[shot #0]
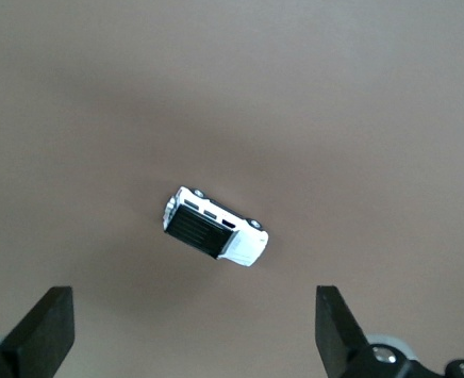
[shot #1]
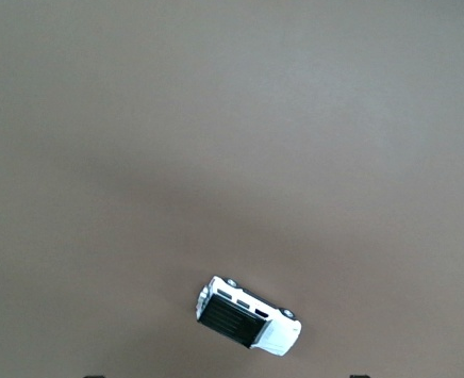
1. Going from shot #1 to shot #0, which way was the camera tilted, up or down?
down
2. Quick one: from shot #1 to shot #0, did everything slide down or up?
up
